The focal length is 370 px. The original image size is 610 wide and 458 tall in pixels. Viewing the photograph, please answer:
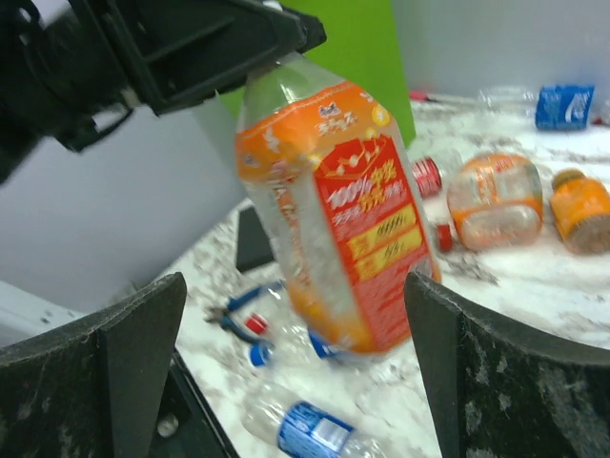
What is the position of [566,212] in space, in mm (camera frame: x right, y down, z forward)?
(312, -24, 446)

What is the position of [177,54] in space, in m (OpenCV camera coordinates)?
(-0.067, -0.091, 0.190)

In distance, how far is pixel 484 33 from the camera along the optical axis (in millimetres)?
637

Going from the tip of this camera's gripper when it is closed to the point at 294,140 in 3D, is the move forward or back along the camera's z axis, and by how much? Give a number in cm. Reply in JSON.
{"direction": "forward", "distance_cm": 2.2}

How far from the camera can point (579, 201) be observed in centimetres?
43.9

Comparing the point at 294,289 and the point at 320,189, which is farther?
the point at 294,289

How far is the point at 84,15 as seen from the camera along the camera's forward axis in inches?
7.23

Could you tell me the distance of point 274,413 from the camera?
421mm

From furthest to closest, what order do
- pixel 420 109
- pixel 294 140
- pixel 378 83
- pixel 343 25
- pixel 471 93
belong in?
pixel 420 109
pixel 471 93
pixel 378 83
pixel 343 25
pixel 294 140

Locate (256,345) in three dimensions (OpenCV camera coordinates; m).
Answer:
(-0.070, 0.157, 0.513)

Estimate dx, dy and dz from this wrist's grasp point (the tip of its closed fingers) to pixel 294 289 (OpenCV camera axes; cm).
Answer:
(-0.3, 1.6, 8.1)

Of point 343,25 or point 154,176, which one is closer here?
point 343,25

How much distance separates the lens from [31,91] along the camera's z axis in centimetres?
22.5

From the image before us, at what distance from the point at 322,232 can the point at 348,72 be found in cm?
44.6

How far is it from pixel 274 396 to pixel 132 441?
36.1 cm

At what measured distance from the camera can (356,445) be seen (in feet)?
1.208

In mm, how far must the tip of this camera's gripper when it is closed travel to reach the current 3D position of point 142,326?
58

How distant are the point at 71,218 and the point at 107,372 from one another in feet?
2.385

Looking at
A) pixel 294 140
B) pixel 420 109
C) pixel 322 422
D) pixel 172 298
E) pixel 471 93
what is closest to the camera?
pixel 172 298

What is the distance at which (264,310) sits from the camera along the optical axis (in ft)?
1.958

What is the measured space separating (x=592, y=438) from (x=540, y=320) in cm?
43.7

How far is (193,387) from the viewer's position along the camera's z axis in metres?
0.564

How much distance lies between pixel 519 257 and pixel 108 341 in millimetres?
511

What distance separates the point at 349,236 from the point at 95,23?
0.536 feet

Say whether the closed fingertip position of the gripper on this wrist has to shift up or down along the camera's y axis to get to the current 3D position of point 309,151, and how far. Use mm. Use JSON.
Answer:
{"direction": "up", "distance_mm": 56}

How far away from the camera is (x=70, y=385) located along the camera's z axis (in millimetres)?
78

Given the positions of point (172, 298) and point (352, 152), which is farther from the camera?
point (352, 152)
